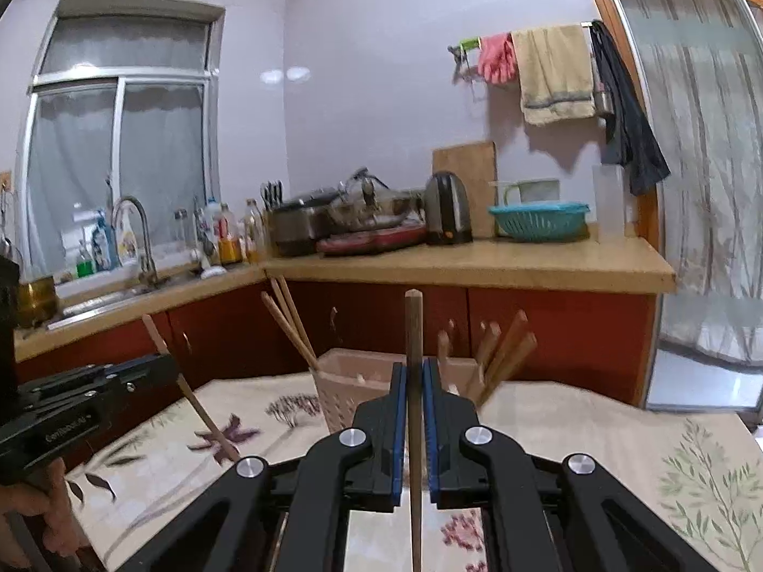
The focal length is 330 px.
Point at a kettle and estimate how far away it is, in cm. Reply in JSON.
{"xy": [447, 209], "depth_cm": 95.8}
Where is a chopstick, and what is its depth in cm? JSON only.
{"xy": [162, 348], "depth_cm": 16.6}
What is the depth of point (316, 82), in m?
1.475
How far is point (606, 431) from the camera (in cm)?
37.1
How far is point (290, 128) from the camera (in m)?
1.657
